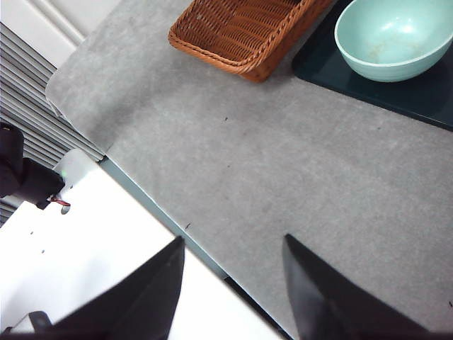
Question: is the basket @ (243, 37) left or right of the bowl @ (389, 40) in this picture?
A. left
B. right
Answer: A.

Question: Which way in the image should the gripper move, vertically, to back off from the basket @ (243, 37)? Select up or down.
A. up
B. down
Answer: B.

